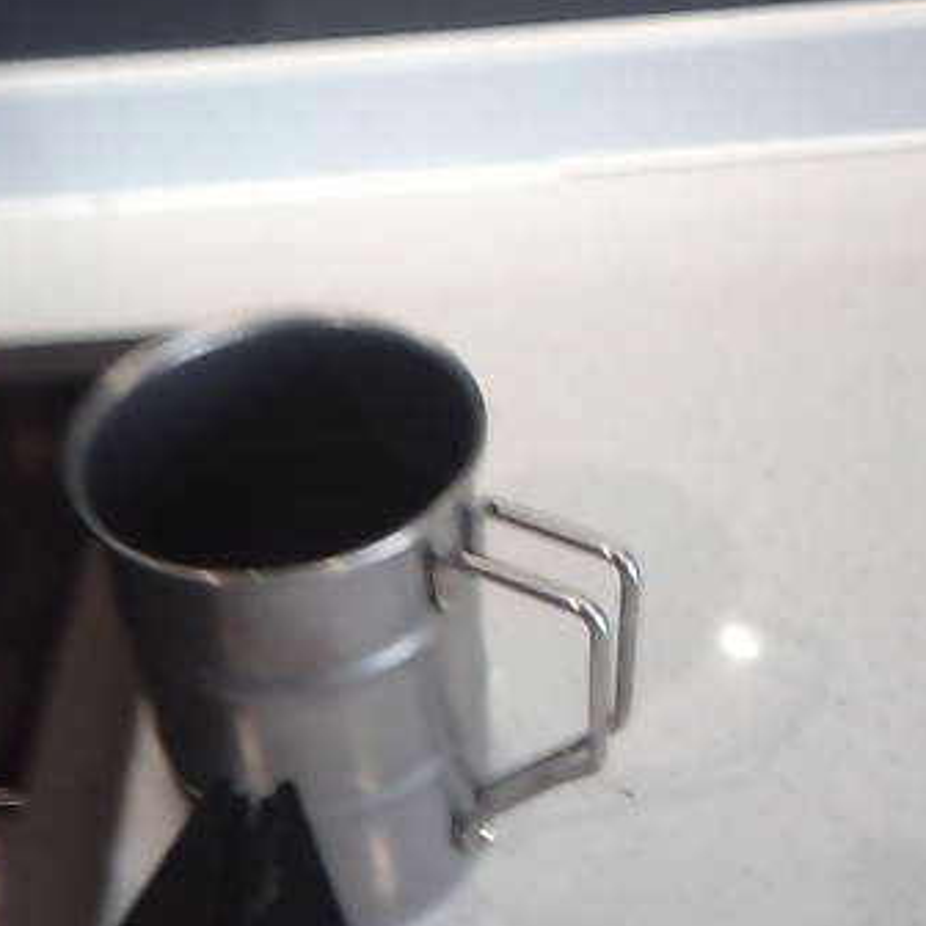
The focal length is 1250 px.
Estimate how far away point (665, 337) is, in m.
0.419
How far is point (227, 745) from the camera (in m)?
0.228
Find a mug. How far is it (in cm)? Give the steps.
Position in the image: (271, 469)
Endpoints: (130, 357), (523, 801)
Size in the image = √((523 − 130)² + (801 − 357)²) = 593 px
Physical size ≈ 12.6 cm
Depth = focal length × physical size ÷ size in the image = 1250 × 12.6 ÷ 593 = 26.6 cm
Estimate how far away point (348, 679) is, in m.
0.213
